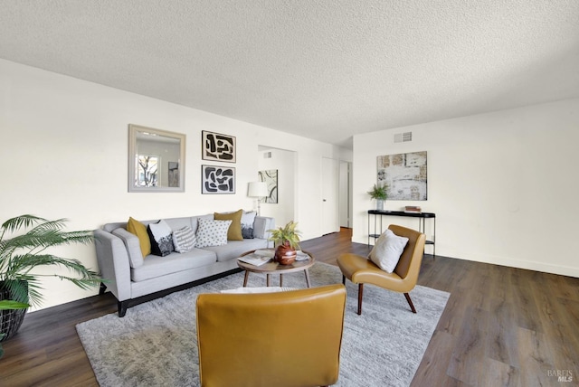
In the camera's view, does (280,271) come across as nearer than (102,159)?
Yes

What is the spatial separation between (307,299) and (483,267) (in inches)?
163

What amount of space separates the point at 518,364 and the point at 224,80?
3.58 m

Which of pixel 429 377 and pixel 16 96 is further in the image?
pixel 16 96

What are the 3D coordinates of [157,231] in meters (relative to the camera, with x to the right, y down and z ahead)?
(-1.54, 0.45, 2.82)

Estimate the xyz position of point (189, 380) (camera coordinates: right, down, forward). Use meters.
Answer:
(-0.63, 1.18, 1.52)

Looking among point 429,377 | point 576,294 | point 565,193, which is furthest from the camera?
point 565,193

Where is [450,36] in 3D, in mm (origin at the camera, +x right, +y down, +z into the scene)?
(1312, -1283, 1971)

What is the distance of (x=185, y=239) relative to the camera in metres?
2.98

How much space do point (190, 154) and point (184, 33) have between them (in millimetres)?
1968

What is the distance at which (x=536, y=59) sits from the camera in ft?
7.57

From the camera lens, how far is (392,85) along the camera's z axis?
2.90 m

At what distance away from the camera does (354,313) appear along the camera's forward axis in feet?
7.70

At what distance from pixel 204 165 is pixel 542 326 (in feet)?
14.0

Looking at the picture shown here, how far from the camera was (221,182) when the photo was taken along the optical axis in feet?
13.3

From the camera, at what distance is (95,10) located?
170cm

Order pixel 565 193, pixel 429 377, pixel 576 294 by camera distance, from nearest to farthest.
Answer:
pixel 429 377 < pixel 576 294 < pixel 565 193

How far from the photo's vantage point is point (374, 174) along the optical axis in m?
5.19

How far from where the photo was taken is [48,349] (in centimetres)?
183

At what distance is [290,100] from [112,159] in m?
2.39

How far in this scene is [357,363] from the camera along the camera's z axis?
167 cm

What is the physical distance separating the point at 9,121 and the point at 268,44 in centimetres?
263
